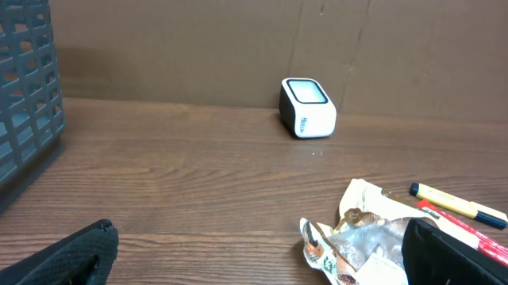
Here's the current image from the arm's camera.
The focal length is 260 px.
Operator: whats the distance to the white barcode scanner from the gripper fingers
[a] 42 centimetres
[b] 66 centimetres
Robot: a
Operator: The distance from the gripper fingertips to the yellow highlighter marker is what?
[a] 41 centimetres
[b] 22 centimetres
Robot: a
